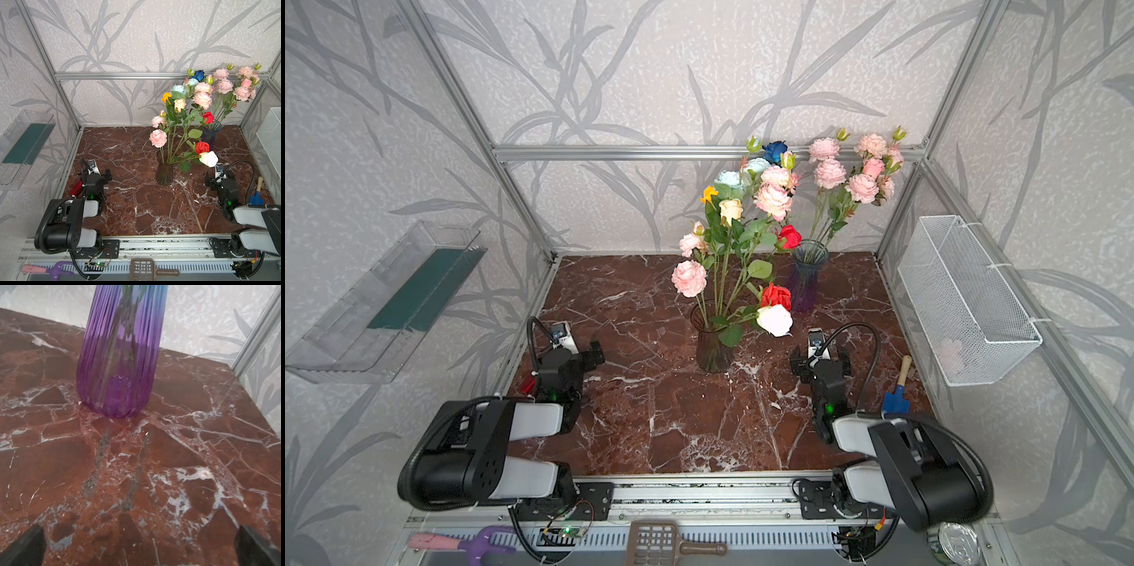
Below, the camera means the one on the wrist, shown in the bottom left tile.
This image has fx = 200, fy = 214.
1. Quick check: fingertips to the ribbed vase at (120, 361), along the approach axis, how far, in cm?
The ribbed vase at (120, 361) is 17.0 centimetres ahead.
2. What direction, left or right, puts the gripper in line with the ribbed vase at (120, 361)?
For the ribbed vase at (120, 361), it's left.
